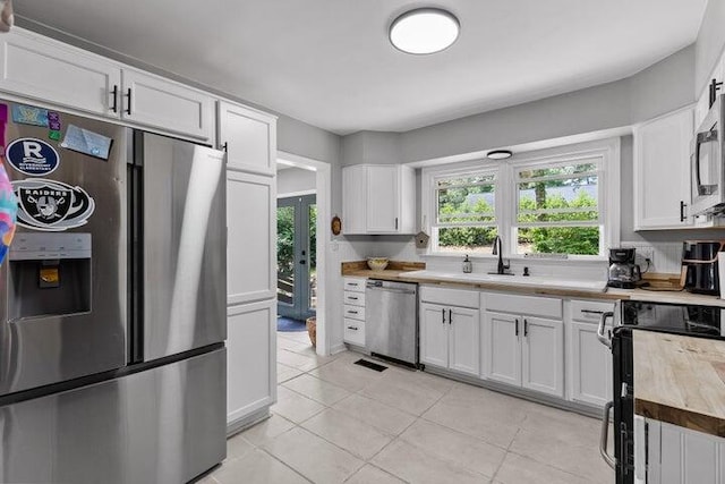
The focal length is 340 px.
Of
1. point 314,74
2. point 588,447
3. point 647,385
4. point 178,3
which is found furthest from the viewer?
point 314,74

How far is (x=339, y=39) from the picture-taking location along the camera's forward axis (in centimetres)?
211

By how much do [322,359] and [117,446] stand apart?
2.30 metres

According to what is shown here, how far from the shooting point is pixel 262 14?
187 cm

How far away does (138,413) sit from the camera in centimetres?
159

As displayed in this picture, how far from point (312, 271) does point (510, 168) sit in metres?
3.22

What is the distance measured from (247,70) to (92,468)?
98.5 inches

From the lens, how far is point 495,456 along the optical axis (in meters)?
2.05

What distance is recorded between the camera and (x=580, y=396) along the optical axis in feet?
8.13

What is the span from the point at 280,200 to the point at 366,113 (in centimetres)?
270

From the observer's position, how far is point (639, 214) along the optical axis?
98.9 inches

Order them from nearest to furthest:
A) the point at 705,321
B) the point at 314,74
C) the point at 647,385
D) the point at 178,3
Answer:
the point at 647,385
the point at 705,321
the point at 178,3
the point at 314,74

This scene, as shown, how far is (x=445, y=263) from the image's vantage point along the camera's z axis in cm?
392

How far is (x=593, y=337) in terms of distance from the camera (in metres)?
2.44

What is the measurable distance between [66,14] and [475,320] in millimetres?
3465

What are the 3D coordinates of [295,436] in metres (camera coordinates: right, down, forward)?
(-0.45, 1.31, 2.26)

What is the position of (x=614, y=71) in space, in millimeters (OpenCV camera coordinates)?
(1893, -1276, 2527)

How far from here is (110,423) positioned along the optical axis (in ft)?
4.92

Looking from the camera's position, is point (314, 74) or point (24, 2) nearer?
point (24, 2)

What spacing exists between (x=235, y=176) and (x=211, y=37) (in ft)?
2.76

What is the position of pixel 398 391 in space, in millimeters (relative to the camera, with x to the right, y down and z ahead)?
(309, 1297, 2918)

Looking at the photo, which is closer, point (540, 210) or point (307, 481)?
point (307, 481)

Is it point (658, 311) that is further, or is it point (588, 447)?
point (588, 447)
